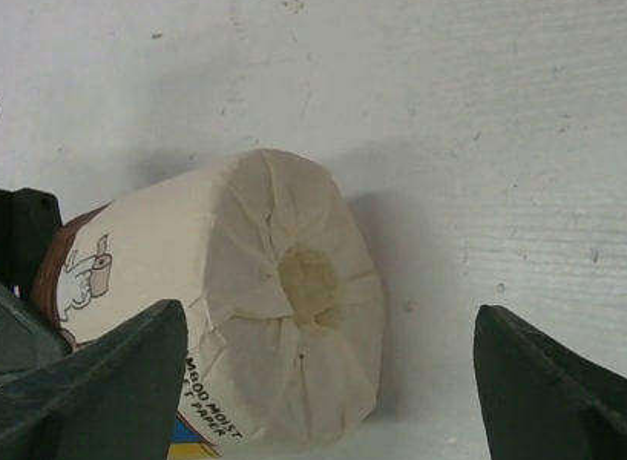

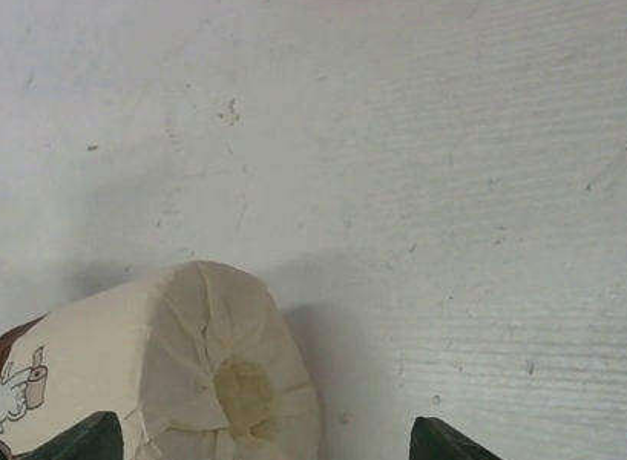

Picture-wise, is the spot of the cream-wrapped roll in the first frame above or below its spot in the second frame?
Above.
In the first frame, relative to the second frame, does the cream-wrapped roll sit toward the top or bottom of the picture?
Top.
